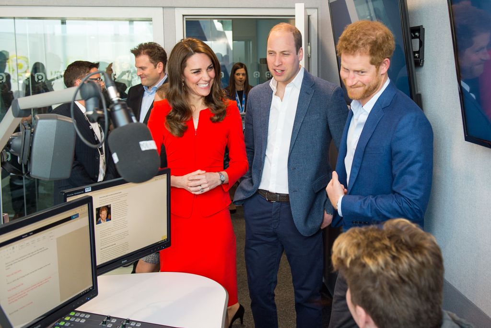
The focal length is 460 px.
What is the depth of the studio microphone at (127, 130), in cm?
91.2
